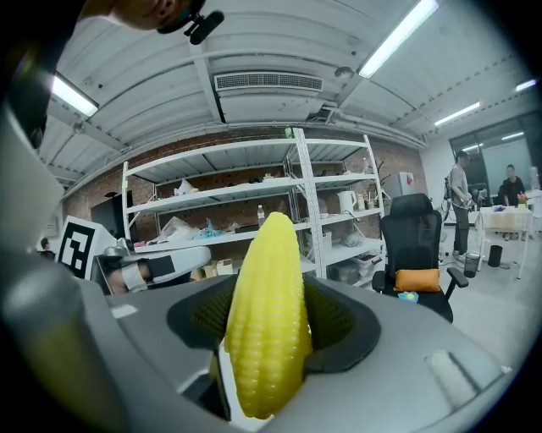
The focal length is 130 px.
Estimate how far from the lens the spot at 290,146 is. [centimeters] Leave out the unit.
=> 126.7
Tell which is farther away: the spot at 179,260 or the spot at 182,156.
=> spot at 182,156
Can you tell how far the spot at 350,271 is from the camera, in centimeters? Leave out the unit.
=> 119.6
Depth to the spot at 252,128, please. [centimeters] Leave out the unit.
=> 174.5
